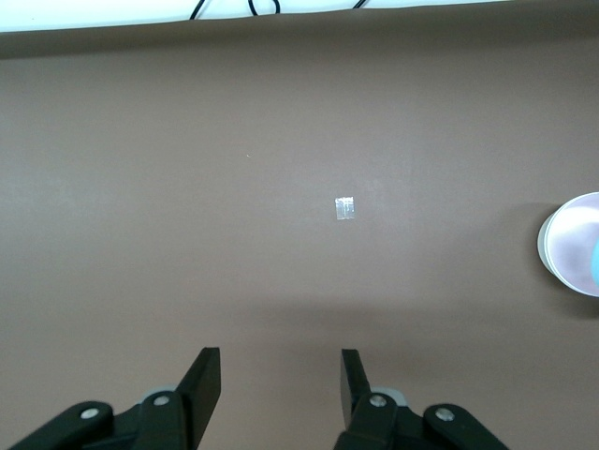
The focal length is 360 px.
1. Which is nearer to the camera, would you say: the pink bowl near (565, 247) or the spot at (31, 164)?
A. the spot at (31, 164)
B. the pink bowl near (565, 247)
B
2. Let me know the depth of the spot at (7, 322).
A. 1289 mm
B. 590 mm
B
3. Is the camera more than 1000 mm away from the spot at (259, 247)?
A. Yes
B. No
B
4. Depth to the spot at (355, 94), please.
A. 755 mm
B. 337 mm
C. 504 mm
C
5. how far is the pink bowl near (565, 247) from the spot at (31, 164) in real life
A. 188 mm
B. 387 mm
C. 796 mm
C
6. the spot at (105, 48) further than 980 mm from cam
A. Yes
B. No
B
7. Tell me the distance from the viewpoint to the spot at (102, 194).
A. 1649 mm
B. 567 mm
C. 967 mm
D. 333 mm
B
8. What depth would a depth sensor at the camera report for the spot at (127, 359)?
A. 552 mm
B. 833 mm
A
